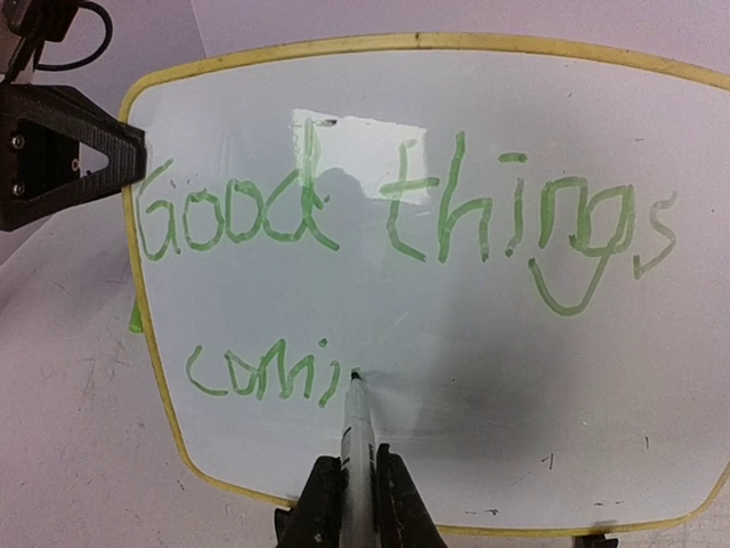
Q1. Which has the larger distance to the camera, pixel <233, 18> or the thin marker at pixel <357, 428>?
A1. pixel <233, 18>

Q2. Give the depth of pixel <43, 407> relative to the camera. Use inches. Round it. Number only.
A2. 10

Q3. From where this photo was taken, how far away is pixel <351, 38>, in inches? Round it. Number only.
A3. 4

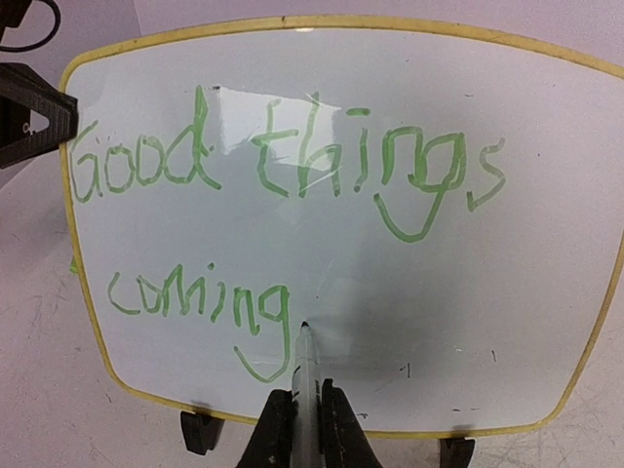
Q4. Which has the larger distance to the camera, pixel <228, 214> or the marker at pixel <306, 363>?
A4. pixel <228, 214>

Q5. Give the depth of pixel <403, 419> relative to the camera. Use inches. Round it. Number only.
A5. 6

Q6. From where this photo was taken, how far away is pixel <230, 136>, in inches? Round it. Number only.
A6. 5

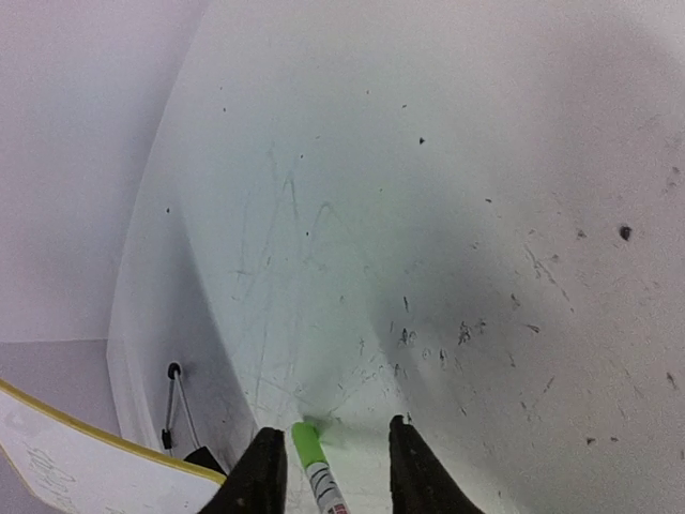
Q7. Which has the larger distance to the camera, the marker at pixel <311, 448> or pixel <435, 304>?
A7. marker at pixel <311, 448>

Q8. Give the depth of pixel <321, 428> relative to the camera. Use inches. Round it. Number only.
A8. 7

Q9. From where this photo was taken, how far away is pixel <478, 33>, in inches? Round it. Number only.
A9. 5

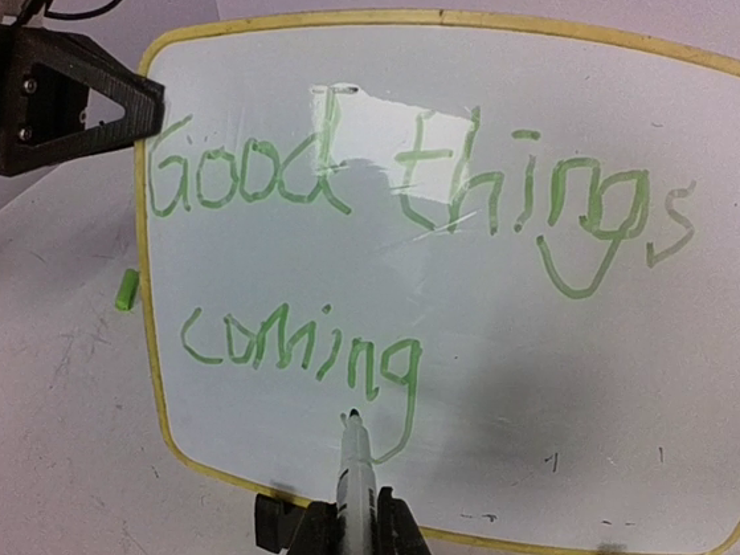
Q10. Which has the larger distance to the camera, the white marker at pixel <355, 482> or pixel <465, 90>?
A10. pixel <465, 90>

Q11. Give the depth of pixel <140, 205> relative to the camera. Use inches. Round it. Number only.
A11. 7

Q12. From where this photo was taken, how far away is pixel <176, 92>, in inches? Round it. Number only.
A12. 6

